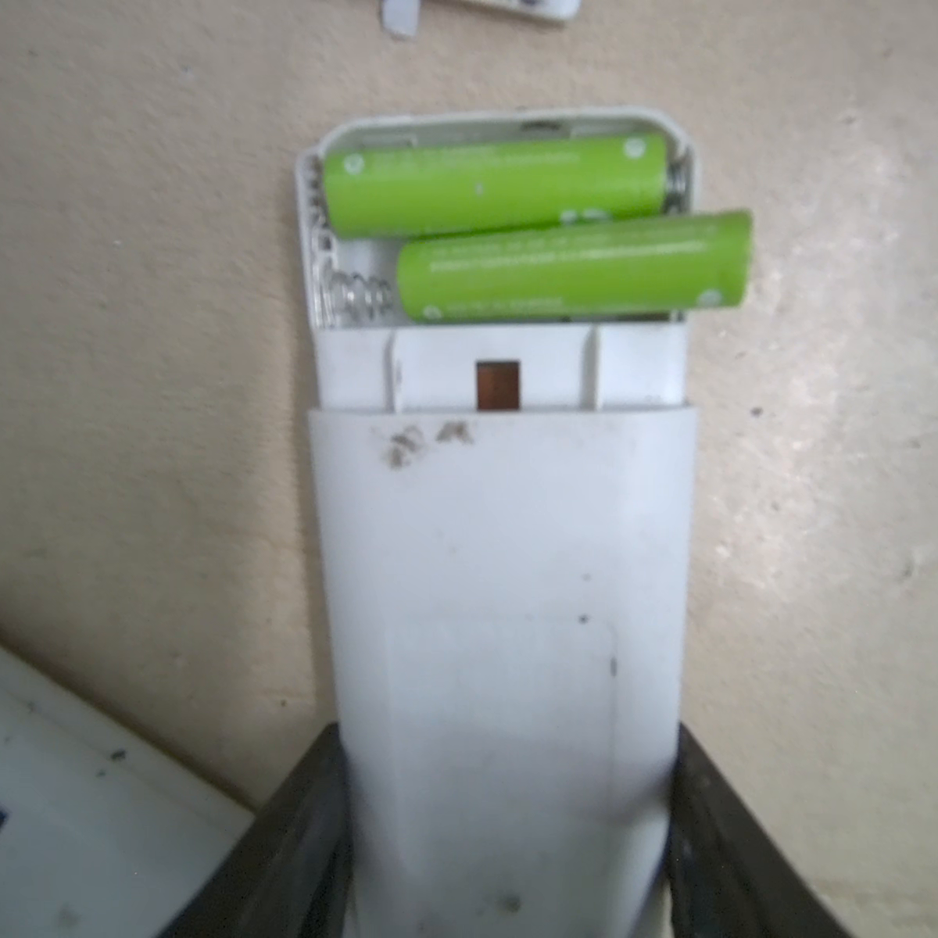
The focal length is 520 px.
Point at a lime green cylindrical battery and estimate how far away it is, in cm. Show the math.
Location: (492, 187)
Edges: (325, 196), (668, 178)
Size in pixels = sqrt((668 - 325)**2 + (196 - 178)**2) = 343 px
Physical size ~ 4.2 cm
Distance from the camera = focal length * physical size / size in pixels = 520 * 4.2 / 343 = 6.4 cm
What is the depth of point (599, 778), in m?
0.074
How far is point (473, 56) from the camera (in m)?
0.071
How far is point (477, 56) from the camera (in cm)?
7.1
